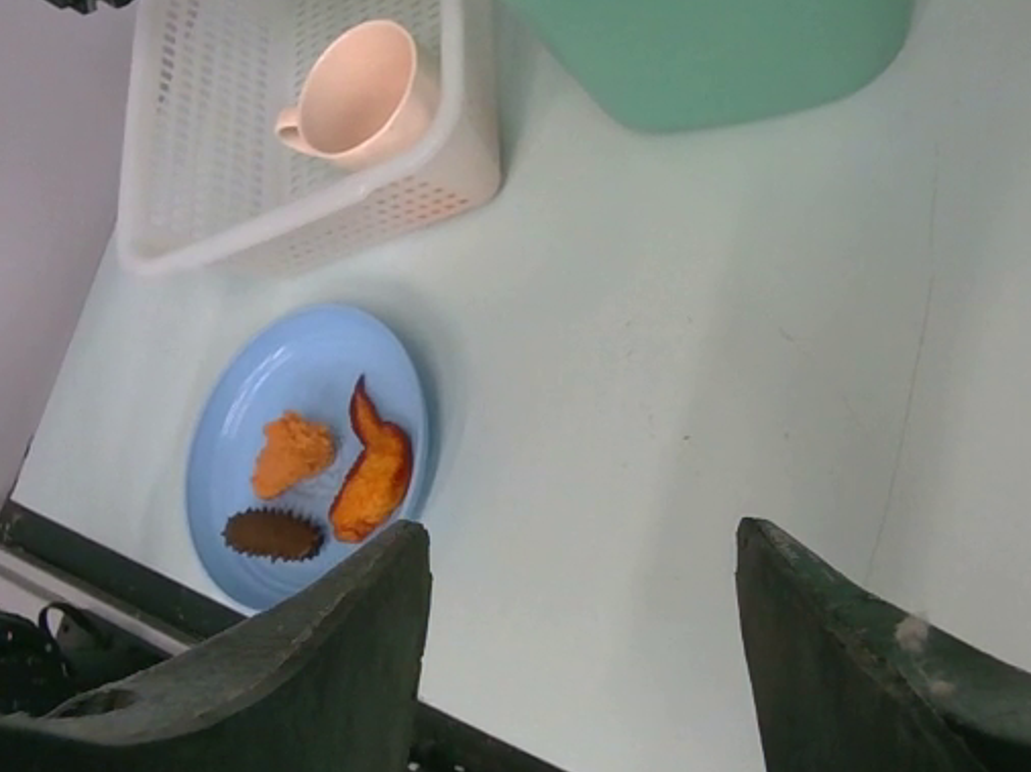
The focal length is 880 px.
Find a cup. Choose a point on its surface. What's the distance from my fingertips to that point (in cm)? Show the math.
Where the fingertips would meet: pixel (582, 538), depth ≈ 14.9 cm
Cup: pixel (359, 117), depth ≈ 52.9 cm
Ahead = object depth - fingertip depth = 52.9 - 14.9 = 38.0 cm
Right of the fingertips ≈ -13.7 cm
Down from the fingertips ≈ -21.1 cm
Total distance = sqrt(ahead^2 + right^2 + down^2) = sqrt(38.0^2 + (-13.7)^2 + (-21.1)^2) = 45.6 cm
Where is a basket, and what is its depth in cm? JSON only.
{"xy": [221, 180], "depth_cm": 61.7}
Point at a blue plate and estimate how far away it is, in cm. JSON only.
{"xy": [329, 343], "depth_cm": 57.6}
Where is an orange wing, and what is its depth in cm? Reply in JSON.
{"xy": [377, 483], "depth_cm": 51.7}
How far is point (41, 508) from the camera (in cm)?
70.3
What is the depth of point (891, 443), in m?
0.408
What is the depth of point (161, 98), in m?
0.591
